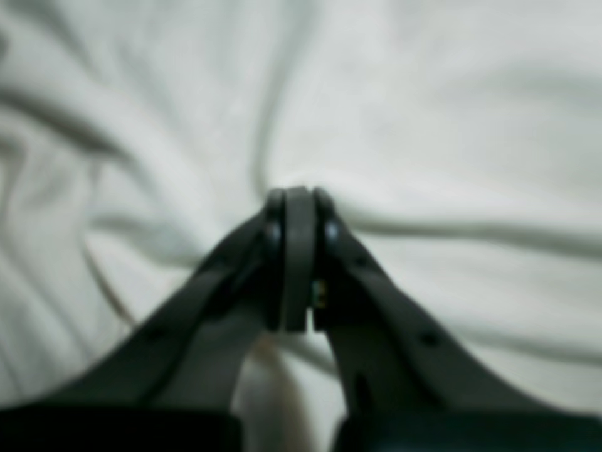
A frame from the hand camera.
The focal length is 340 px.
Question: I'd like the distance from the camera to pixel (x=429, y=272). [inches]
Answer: 5.5 in

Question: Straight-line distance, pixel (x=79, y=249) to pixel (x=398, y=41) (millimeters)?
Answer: 150 mm

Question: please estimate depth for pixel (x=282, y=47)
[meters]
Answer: 0.132 m

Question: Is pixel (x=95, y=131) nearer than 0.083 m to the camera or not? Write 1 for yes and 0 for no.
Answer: 0

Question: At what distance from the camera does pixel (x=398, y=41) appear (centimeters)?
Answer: 13.5 cm

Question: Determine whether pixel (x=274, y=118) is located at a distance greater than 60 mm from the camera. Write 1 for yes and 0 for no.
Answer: 1

